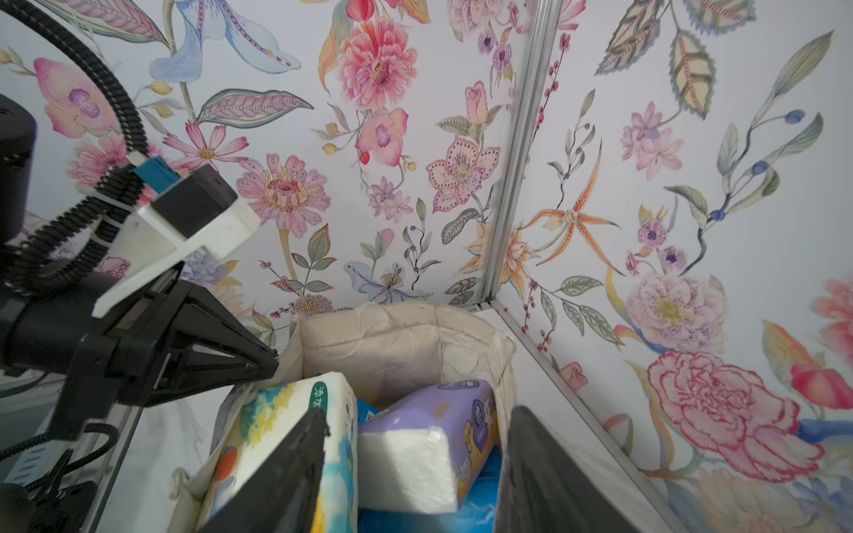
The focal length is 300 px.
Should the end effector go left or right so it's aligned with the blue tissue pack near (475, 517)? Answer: right
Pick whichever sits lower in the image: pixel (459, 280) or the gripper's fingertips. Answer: the gripper's fingertips
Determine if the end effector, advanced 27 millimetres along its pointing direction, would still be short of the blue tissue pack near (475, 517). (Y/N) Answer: Y
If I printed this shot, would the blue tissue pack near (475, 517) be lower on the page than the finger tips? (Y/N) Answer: Y
